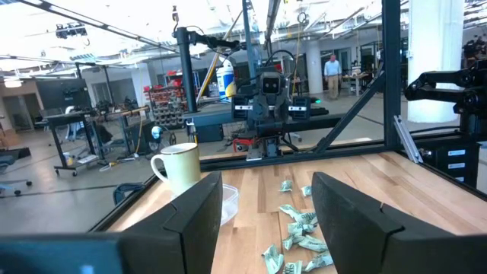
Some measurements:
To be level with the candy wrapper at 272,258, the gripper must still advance 13.8 cm.
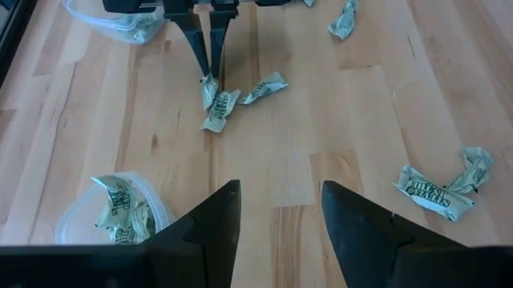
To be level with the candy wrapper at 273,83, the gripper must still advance 19.4 cm.
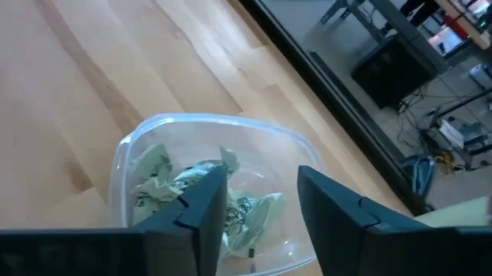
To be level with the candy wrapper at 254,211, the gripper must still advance 4.9 cm.
